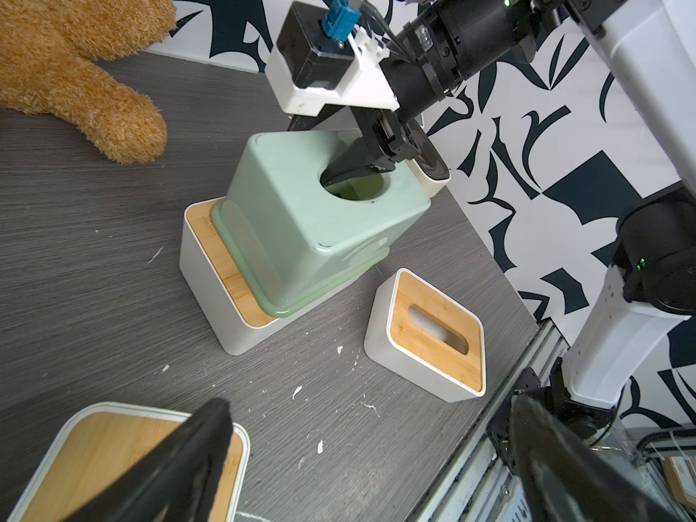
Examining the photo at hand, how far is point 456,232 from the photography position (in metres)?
0.692

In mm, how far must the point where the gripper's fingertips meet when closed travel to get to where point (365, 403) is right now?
311

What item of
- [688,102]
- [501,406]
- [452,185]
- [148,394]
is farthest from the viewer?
[452,185]

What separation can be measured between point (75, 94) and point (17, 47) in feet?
0.174

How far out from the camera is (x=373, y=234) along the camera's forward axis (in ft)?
0.799

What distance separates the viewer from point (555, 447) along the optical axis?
7.2 centimetres

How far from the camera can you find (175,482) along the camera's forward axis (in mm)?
74

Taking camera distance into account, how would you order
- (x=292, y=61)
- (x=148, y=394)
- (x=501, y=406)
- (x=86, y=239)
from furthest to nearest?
(x=501, y=406) > (x=86, y=239) > (x=148, y=394) > (x=292, y=61)

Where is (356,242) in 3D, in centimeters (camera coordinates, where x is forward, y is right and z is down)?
(23.0, 0.8, -1.5)

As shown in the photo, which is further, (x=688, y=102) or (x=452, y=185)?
(x=452, y=185)

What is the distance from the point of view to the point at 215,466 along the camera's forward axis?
9.4 cm

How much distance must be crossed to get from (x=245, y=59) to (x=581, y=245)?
0.825m

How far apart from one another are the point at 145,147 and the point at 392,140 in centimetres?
25.8

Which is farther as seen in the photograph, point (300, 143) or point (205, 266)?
point (205, 266)

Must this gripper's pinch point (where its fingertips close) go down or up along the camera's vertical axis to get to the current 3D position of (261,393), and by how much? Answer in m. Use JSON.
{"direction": "down", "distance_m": 0.086}

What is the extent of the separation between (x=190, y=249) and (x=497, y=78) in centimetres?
77.9

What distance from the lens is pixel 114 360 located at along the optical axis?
281 millimetres

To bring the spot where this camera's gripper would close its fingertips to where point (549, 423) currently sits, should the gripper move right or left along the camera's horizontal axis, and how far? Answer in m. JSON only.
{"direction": "right", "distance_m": 0.049}

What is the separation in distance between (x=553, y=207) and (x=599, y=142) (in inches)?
5.95

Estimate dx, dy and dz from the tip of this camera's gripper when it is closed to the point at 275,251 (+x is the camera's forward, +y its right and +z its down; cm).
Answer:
(13.3, -6.1, -5.5)

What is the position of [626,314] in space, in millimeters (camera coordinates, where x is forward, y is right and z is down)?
(305, 305, 55)

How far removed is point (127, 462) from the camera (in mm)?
211

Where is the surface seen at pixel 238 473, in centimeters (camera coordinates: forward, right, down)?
(23.5, -8.3, 15.3)

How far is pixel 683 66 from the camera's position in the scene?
0.170 m

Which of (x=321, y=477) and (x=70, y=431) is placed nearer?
(x=70, y=431)

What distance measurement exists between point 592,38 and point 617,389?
0.404 m

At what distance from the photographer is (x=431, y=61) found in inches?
8.02
